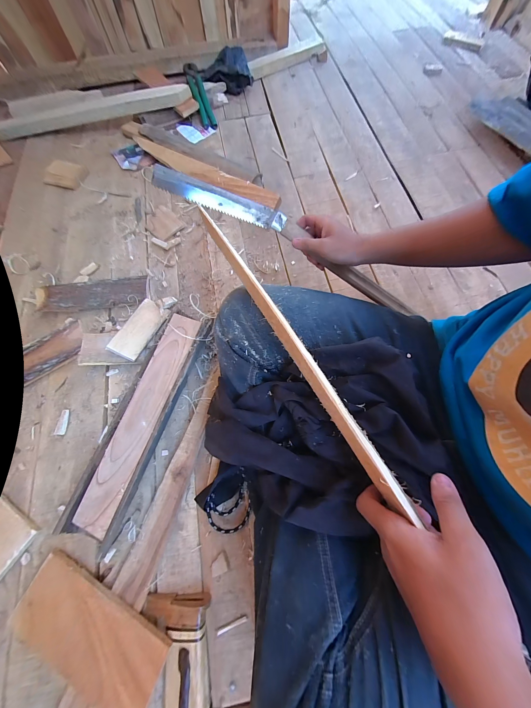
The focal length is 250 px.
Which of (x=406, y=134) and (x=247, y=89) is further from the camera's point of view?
(x=247, y=89)

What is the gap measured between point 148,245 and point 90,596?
0.72m

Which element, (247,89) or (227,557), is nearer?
(227,557)

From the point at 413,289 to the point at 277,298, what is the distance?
400 mm

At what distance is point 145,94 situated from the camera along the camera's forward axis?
0.82 meters

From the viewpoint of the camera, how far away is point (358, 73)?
93.3 centimetres

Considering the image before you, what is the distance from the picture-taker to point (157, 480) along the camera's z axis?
0.45 m

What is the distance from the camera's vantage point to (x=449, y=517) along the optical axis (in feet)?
0.61

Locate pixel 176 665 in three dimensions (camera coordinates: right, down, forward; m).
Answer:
(-0.123, 0.431, 0.342)

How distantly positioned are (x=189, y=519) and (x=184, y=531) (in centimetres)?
1.8

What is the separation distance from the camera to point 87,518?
390mm

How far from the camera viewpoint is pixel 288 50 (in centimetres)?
93.3

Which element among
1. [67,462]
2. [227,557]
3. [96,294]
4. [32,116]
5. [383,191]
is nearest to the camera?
[227,557]

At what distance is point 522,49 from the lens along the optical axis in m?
0.90

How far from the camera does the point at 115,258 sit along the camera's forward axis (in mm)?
642

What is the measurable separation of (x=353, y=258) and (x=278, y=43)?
1180mm

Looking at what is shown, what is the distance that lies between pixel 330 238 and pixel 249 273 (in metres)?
0.16

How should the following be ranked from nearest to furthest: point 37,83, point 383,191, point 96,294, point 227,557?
point 227,557 < point 96,294 < point 383,191 < point 37,83

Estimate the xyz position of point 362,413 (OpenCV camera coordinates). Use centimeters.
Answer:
(11.2, 6.9, 28.7)

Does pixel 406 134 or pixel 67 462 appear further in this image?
pixel 406 134

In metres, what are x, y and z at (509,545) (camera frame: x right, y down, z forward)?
(0.238, 0.186, 0.241)

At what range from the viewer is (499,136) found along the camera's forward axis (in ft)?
2.37

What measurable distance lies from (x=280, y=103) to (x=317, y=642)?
1.29 m
